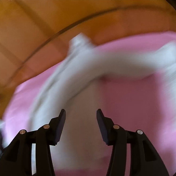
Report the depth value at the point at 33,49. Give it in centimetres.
39.4
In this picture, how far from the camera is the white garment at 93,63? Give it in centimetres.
30.9
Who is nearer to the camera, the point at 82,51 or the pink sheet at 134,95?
pink sheet at 134,95
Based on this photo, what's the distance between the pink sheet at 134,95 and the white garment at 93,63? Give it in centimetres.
18.4
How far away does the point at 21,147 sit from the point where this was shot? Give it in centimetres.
3.9
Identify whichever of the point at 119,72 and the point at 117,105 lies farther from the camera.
point at 119,72
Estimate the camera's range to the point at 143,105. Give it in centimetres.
18.5
